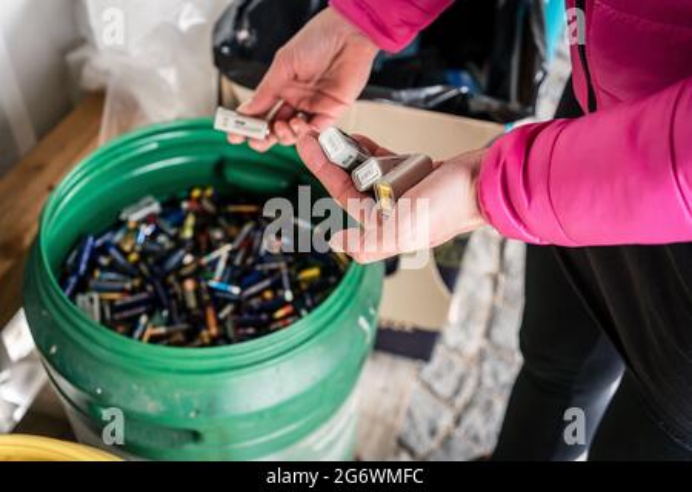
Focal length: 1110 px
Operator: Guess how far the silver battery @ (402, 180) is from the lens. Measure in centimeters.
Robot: 105
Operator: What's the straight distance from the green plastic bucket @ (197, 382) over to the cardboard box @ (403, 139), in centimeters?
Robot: 42
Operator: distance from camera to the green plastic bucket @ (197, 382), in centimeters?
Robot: 117
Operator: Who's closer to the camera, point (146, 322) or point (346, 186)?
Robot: point (346, 186)
